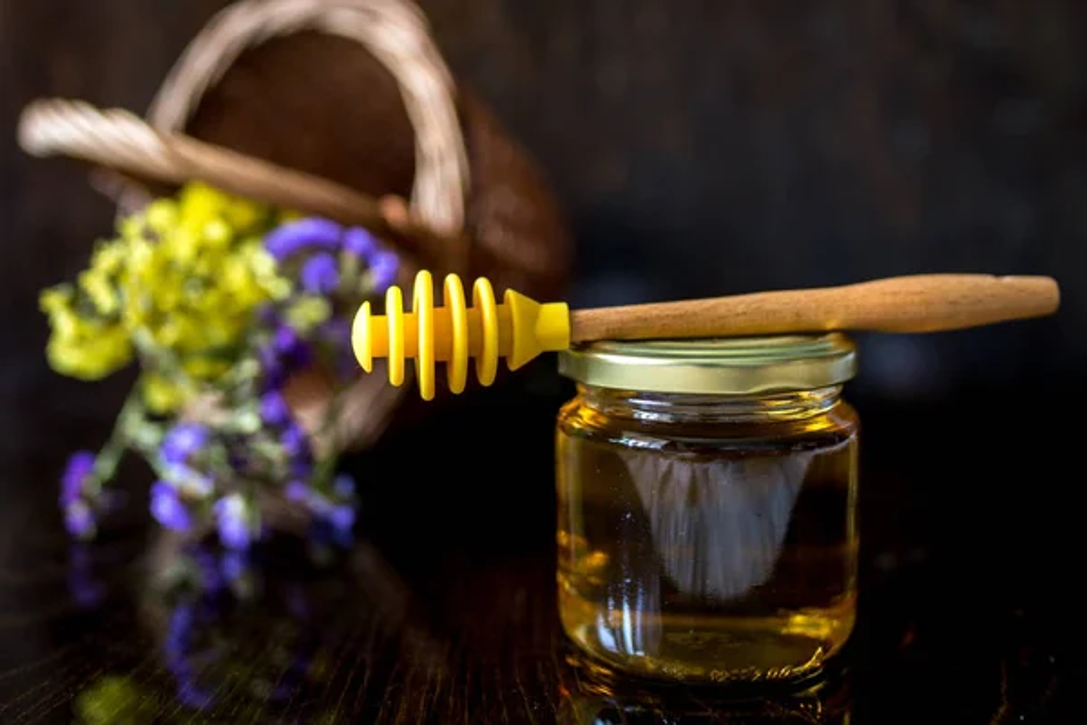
- range to the honey dipper @ (667, 319): 39.7 centimeters
- camera depth of the wooden dipper handle @ (832, 310): 40.3 centimeters
- the golden metal jar lid @ (714, 365) depth from viewpoint: 38.2 centimeters
- extra camera distance the yellow flower @ (171, 292) compared to the glass honey jar @ (709, 508): 11.6 centimeters
- measured distance the wooden dipper handle @ (832, 310) to the honey dipper @ (667, 319): 4.0 centimeters
- lens-to-point (174, 580) distance: 49.2 centimeters
- point (19, 602) camera range: 47.4 centimeters
- camera-to-point (238, 385) distance: 51.7 centimeters
